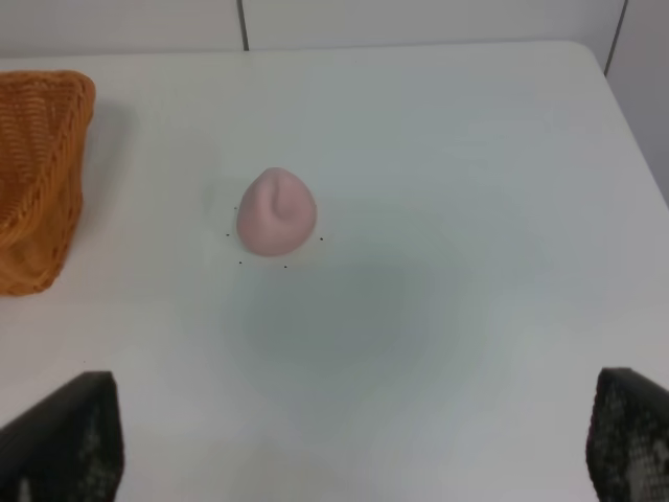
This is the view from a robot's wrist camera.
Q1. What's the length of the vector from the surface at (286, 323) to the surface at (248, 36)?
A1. 14.9 inches

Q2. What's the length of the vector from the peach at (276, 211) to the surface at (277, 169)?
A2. 1.4 inches

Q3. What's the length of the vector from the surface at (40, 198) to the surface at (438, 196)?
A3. 11.9 inches

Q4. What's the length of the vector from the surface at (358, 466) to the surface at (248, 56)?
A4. 18.3 inches

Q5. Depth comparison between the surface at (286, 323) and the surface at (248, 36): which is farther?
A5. the surface at (248, 36)

